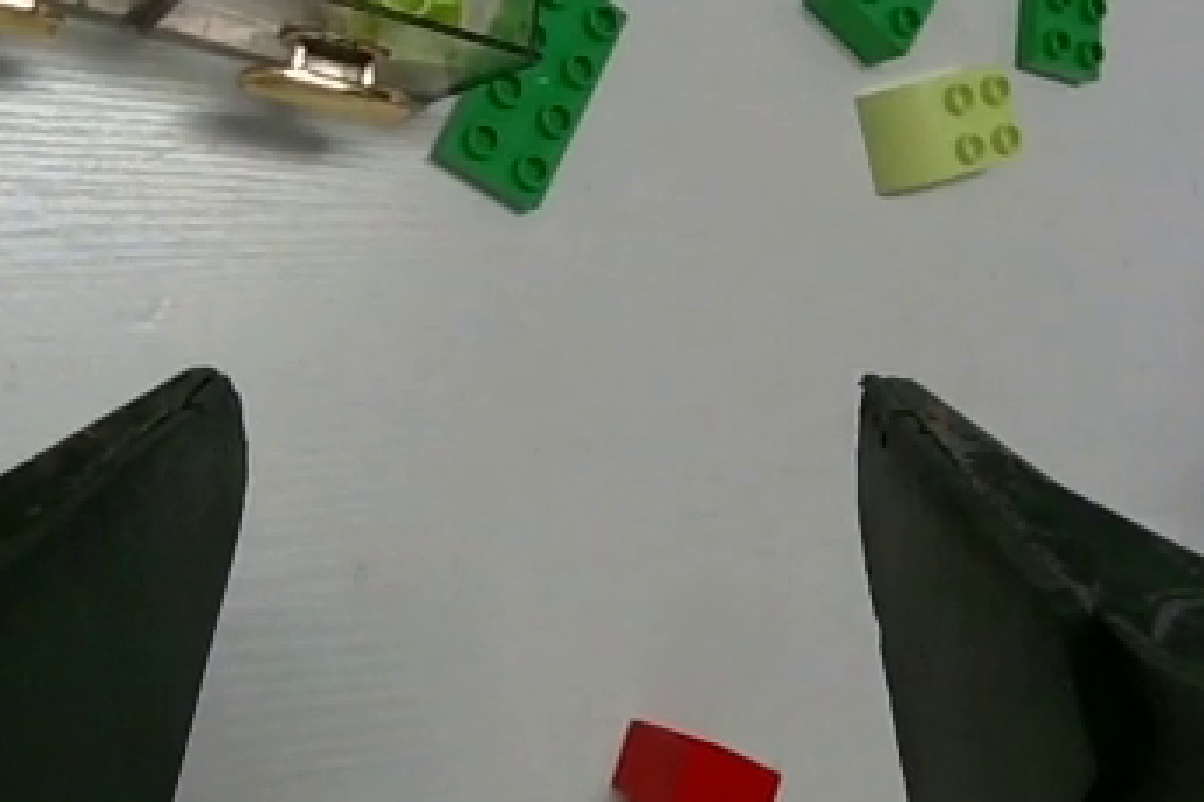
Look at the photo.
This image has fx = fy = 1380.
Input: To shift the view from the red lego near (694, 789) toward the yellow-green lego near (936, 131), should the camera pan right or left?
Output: Right.
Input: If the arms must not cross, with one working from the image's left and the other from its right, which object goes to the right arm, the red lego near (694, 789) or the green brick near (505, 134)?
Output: The red lego.
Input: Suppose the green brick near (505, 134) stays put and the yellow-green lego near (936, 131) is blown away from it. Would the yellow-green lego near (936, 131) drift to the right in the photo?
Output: Yes.
